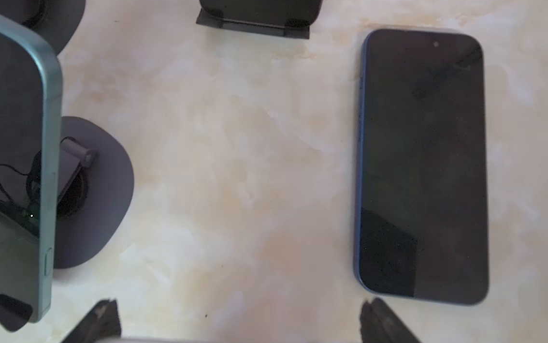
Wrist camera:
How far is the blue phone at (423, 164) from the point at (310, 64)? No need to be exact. Close to 9 centimeters.
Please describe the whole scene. A dark-screened phone with a blue edge lies on a pale, marbled surface towards the right. On the left, another device with a light bluish edge stands near a dark, rounded base, and part of a black object is visible at the top. Two dark tips, probably those of a gripper, appear at the bottom edge.
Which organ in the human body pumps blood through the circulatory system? The heart pumps blood through the circulatory system.
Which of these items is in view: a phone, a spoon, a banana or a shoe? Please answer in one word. Phone
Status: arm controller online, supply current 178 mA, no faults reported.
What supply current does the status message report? The status message reports a supply current of 178 mA.
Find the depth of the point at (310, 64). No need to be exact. 21 centimeters.
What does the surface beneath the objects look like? The surface is smooth and cream-coloured, with a marbled pattern.
